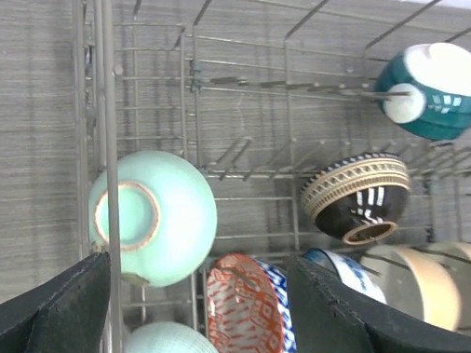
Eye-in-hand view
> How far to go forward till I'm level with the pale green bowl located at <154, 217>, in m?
0.107 m.
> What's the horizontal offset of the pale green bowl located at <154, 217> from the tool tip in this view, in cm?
3.4 cm to the left.
